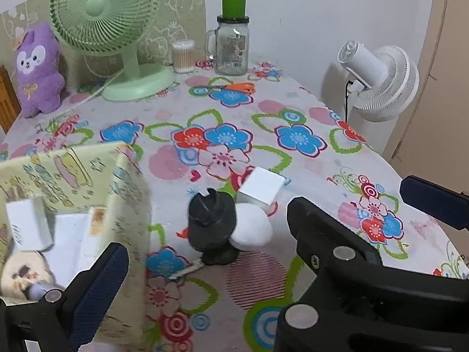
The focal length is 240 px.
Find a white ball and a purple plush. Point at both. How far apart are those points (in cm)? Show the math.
White ball: at (252, 228), depth ≈ 22.4 cm
Purple plush: at (37, 69), depth ≈ 38.9 cm
Offset across the image ≈ 52.7 cm
Depth offset = 38.9 − 22.4 = 16.5 cm
Total distance = √(offset across the image² + depth offset²) = √(52.7² + 16.5²) = 55.2 cm
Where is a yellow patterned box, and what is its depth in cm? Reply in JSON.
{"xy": [128, 217], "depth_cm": 17.6}
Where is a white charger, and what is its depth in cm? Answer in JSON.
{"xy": [30, 224], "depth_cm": 19.5}
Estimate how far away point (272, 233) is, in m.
0.232
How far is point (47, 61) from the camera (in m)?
0.398
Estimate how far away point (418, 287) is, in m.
0.044
